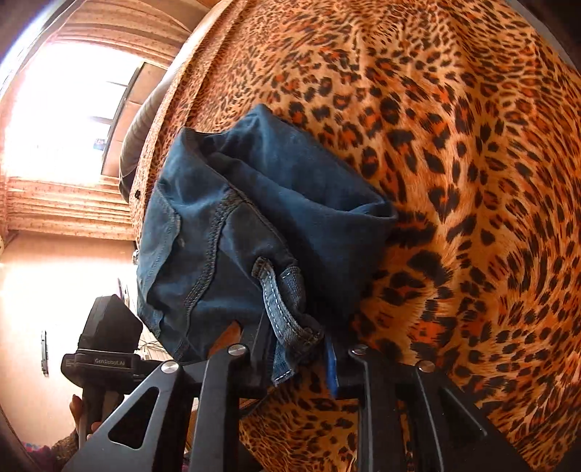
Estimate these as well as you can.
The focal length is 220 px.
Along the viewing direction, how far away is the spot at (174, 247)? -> 0.133 meters
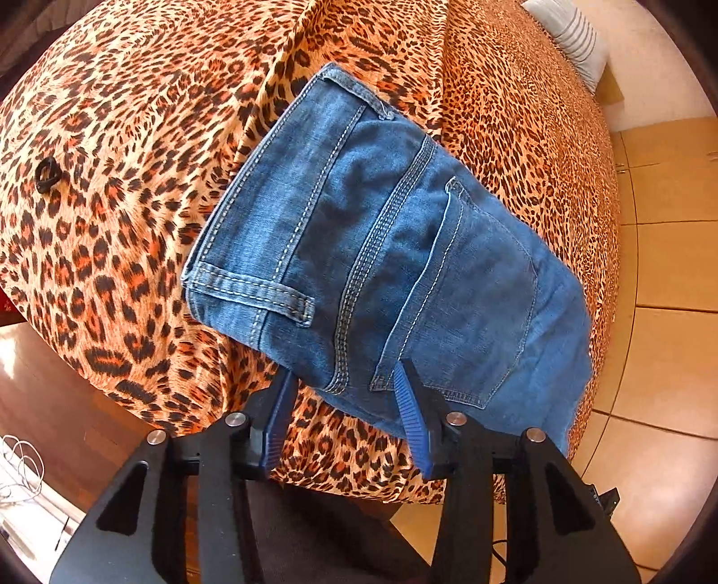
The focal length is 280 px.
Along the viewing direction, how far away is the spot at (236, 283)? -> 0.118 meters
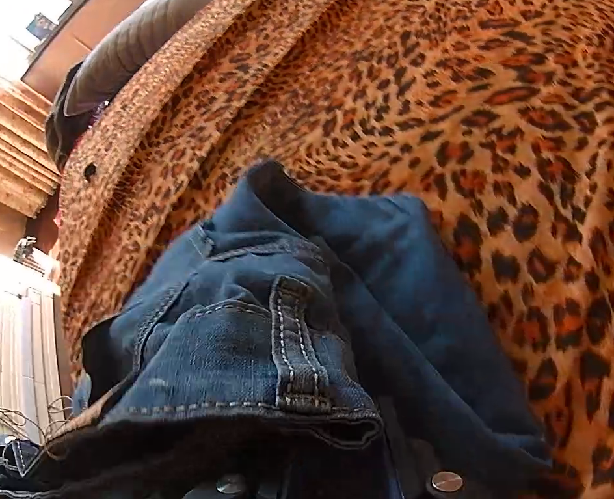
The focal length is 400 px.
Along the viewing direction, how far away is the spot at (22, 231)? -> 2.582 meters
